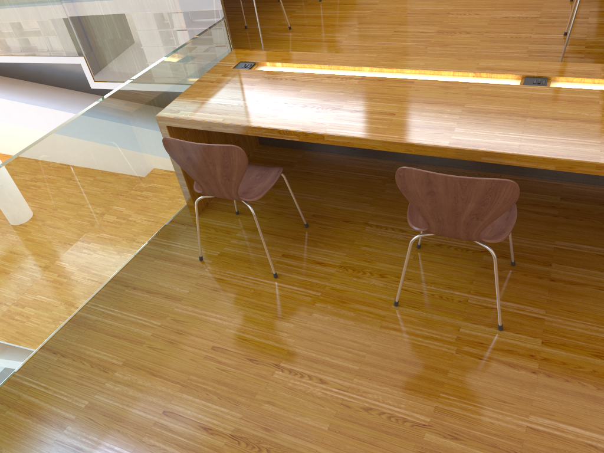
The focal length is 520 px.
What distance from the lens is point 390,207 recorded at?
265 centimetres

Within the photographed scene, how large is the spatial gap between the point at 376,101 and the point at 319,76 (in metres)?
0.40

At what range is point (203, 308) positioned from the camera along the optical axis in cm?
230

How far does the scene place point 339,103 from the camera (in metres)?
2.28

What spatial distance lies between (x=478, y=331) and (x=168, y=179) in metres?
1.68

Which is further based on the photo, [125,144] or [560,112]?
[125,144]

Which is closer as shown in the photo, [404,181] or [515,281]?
[404,181]

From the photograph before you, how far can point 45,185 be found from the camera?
2.11 metres

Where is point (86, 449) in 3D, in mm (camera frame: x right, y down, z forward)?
(-769, 795, 1867)

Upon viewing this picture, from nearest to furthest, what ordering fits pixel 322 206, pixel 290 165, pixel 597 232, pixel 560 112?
pixel 560 112
pixel 597 232
pixel 322 206
pixel 290 165

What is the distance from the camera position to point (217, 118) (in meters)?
2.34

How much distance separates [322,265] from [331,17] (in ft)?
7.08

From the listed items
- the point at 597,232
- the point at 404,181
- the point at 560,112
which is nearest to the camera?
the point at 404,181

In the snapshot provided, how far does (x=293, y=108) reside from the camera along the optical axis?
2.31 m

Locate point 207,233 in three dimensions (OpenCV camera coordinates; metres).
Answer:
(-0.48, 0.04, 2.69)

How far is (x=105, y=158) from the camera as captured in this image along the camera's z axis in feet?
7.68

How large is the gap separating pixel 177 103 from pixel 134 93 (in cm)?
20

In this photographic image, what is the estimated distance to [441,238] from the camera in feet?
7.96

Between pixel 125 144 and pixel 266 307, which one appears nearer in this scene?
pixel 266 307

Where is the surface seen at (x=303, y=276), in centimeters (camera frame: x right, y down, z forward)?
(1, 23, 236)

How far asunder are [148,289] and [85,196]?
20.1 inches

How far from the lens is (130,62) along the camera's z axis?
129 inches

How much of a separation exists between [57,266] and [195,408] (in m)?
0.88
